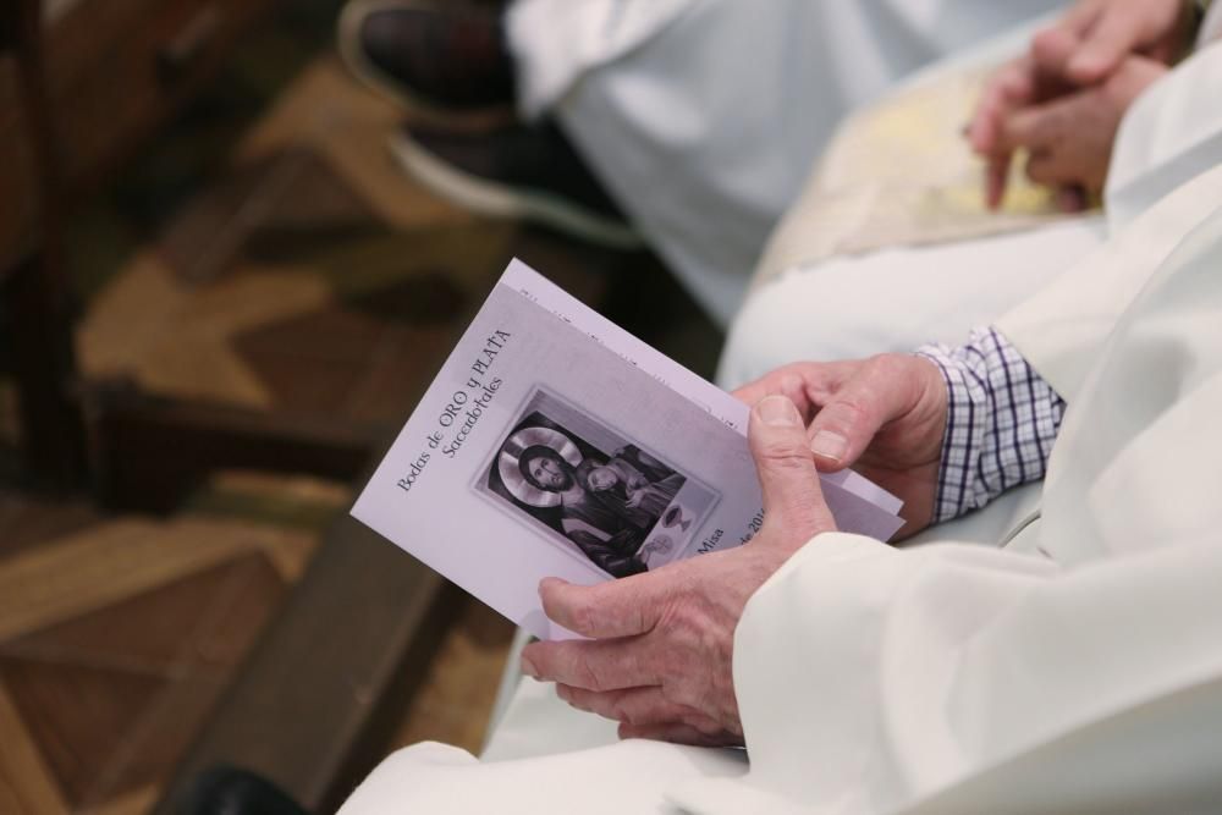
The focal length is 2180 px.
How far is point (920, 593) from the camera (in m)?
0.669
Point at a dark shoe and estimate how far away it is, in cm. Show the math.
Position in the image: (516, 179)
Edges: (394, 139), (640, 242)
Apparent span = √((640 - 394)² + (242 - 139)²) = 267 px
Physical span ≈ 17.4 cm
Depth = focal length × physical span / apparent span = 2180 × 17.4 / 267 = 142.1 cm
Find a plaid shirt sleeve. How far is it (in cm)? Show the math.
Position in the image: (990, 422)
Edges: (983, 505), (1000, 334)
Apparent span = √((1000 - 983)² + (505 - 334)²) = 172 px
Physical span ≈ 6.4 cm
Depth = focal length × physical span / apparent span = 2180 × 6.4 / 172 = 81.1 cm
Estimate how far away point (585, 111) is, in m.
1.298
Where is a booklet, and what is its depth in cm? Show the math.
Position in the image: (572, 461)
Edges: (391, 446), (900, 505)
Apparent span = √((900 - 391)² + (505 - 446)²) = 512 px
Physical span ≈ 17.7 cm
Depth = focal length × physical span / apparent span = 2180 × 17.7 / 512 = 75.4 cm
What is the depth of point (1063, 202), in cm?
96.7
